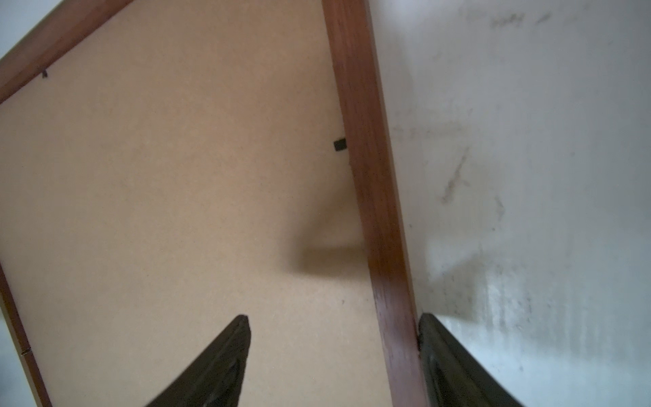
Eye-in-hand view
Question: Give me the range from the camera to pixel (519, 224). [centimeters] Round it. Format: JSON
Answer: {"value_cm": 9}

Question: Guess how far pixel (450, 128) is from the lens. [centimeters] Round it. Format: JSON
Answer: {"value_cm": 9}

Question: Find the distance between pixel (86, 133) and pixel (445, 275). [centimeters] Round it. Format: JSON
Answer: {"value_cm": 23}

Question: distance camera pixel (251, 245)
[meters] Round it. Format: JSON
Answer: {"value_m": 0.13}

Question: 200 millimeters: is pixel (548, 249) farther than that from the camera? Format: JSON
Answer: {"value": false}

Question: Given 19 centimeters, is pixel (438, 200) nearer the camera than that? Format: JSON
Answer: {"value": true}

